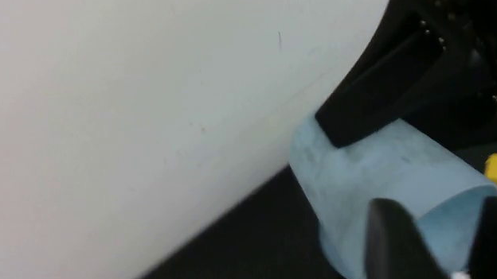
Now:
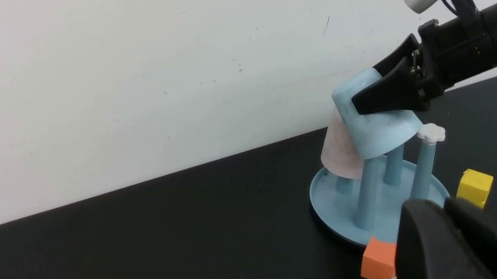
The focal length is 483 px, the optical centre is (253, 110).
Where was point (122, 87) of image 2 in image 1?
[87, 219]
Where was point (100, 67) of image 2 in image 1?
[54, 214]
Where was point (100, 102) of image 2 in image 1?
[72, 245]
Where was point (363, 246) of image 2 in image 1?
out of view
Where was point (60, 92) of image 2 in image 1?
[23, 259]
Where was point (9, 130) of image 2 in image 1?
out of view
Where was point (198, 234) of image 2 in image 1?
out of view
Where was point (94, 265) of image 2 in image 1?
out of view
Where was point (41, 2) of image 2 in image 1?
out of view
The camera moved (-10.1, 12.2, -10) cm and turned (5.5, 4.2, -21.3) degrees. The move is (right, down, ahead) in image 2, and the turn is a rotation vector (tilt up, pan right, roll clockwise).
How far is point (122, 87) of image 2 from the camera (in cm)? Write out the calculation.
In image 1: (87, 219)
Lens distortion: small
Without the rotation = (87, 219) rotated by (-5.5, -4.2, 21.3) degrees = (4, 193)
Shift in x = 4 − 122 = -118 px
Pixels from centre = 4 − 253 = -249 px
Depth = (focal length × move right − pixels from centre × move ahead) ÷ shift = (483 × (-10.1) − (-249) × (-10)) ÷ (-118) = (-4878.3 − 2490) ÷ (-118) = -7368.3 ÷ (-118) = 62.4 cm
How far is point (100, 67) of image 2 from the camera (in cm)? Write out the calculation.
In image 1: (54, 214)
Lens distortion: small
Without the rotation = (54, 214) rotated by (-5.5, -4.2, 21.3) degrees = (-27, 176)
Shift in x = -27 − 100 = -127 px
Pixels from centre = -27 − 253 = -280 px
Depth = (focal length × move right − pixels from centre × move ahead) ÷ shift = (483 × (-10.1) − (-280) × (-10)) ÷ (-127) = (-4878.3 − 2800) ÷ (-127) = -7678.3 ÷ (-127) = 60.5 cm
